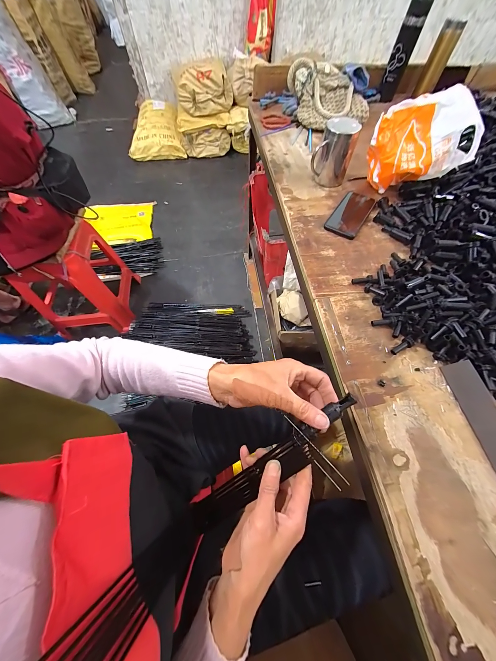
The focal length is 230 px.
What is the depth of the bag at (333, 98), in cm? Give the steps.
Edge pixels: (296, 108), (369, 108)
Actual span ≈ 23.2 cm
Span in the image = 369 − 296 = 73 px
Depth = focal length × actual span ÷ span in the image = 230 × 23.2 ÷ 73 = 73.1 cm
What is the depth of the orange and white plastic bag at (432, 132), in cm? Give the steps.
Edge pixels: (366, 157), (483, 121)
Actual span ≈ 27.7 cm
Span in the image = √((483 − 366)² + (157 − 121)²) = 122 px
Depth = focal length × actual span ÷ span in the image = 230 × 27.7 ÷ 122 = 52.2 cm
